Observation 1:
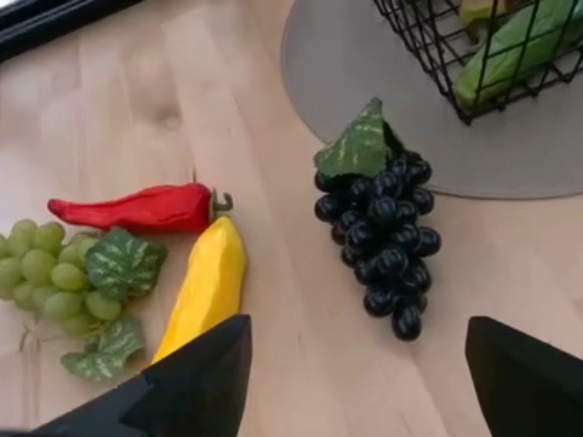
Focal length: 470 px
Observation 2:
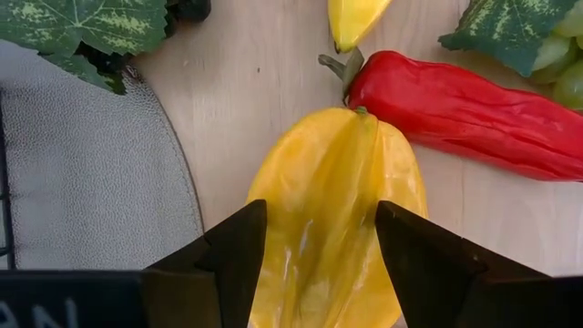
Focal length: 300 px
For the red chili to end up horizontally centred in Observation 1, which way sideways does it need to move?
right
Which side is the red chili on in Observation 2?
right
